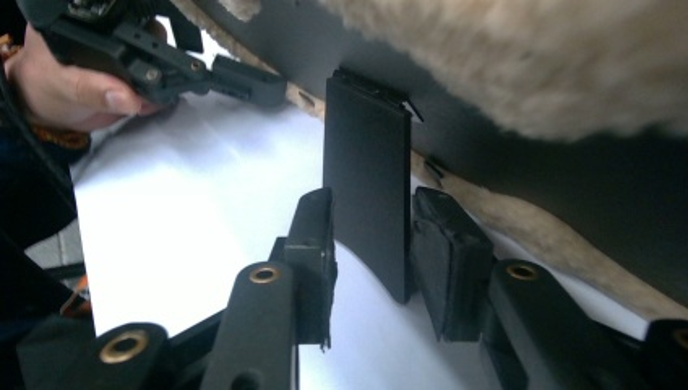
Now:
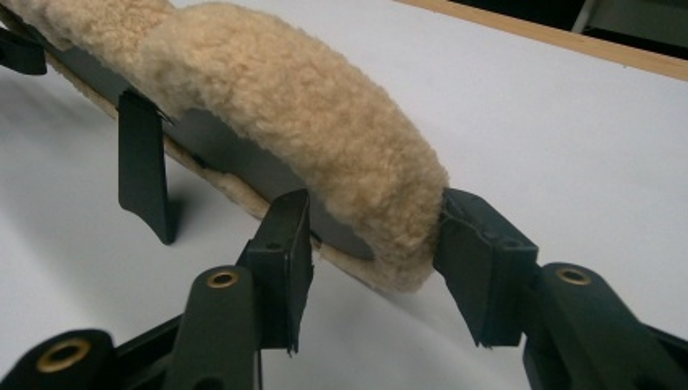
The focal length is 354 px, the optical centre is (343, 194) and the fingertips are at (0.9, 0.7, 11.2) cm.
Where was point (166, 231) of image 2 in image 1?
[404, 285]
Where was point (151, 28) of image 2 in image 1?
out of view
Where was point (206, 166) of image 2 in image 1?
[448, 173]
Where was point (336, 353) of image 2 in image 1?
out of view
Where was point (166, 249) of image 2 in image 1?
[398, 310]
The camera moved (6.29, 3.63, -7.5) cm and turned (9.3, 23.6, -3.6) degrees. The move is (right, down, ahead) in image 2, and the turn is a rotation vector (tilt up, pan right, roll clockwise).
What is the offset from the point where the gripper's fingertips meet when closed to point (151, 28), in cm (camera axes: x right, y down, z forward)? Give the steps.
Match in image 1: out of view, so can't triangulate
Depth by eye ≈ 10.3 cm
Right of the camera = (x - centre x) × depth / focal length = (151 - 343) × 10.3 / 354 = -5.6 cm
Down from the camera = (y - centre y) × depth / focal length = (28 - 194) × 10.3 / 354 = -4.8 cm
Offset = (right, down, depth) - fingertips = (-5.6, -4.8, 10.3) - (0.9, 0.7, 11.2) = (-6.5, -5.5, -0.9) cm
Between the fingers? no
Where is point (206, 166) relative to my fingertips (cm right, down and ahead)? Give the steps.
Match in image 1: (448, 173)
Lens distortion: small
Corrected for the turn = (448, 173) rotated by (-9.3, -23.6, 3.6) degrees = (298, 233)
Parallax in x = 298 - 206 = 92 px
Pixels from centre = 298 - 343 = -45 px
Depth = (focal length × move right - pixels from centre × move ahead) / parallax = (354 × 6.29 - (-45) × (-7.5)) / 92 = (2226.66 - 337.5) / 92 = 1889.16 / 92 = 20.5 cm
Right of the camera = (x - centre x) × depth / focal length = (206 - 343) × 20.5 / 354 = -7.9 cm
Down from the camera = (y - centre y) × depth / focal length = (166 - 194) × 20.5 / 354 = -1.6 cm
Offset = (right, down, depth) - fingertips = (-7.9, -1.6, 20.5) - (0.9, 0.7, 11.2) = (-8.8, -2.3, 9.3) cm
Between the fingers? no
